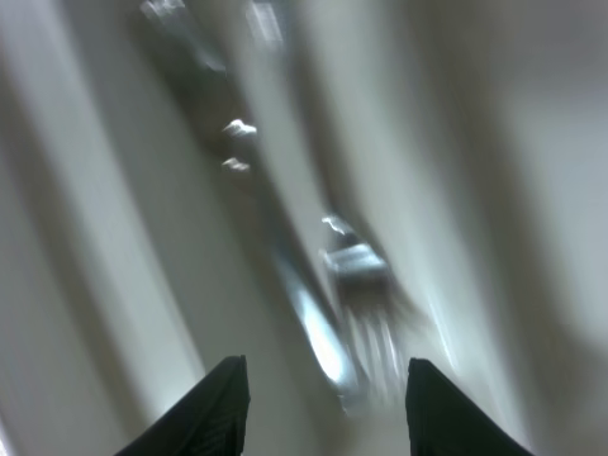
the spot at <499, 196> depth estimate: 6 inches.
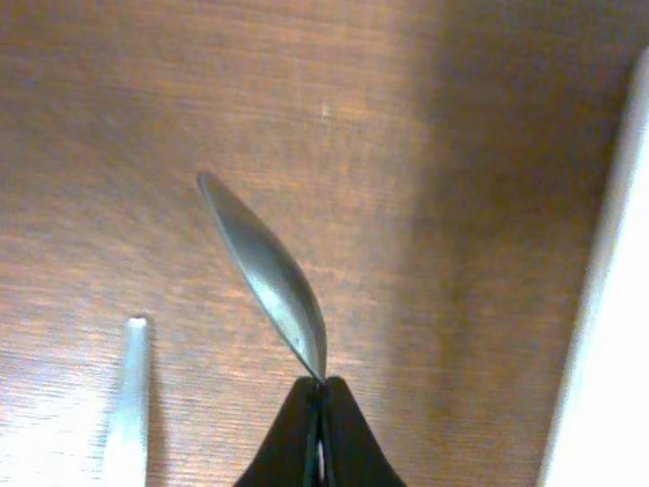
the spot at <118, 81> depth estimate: 5 inches.
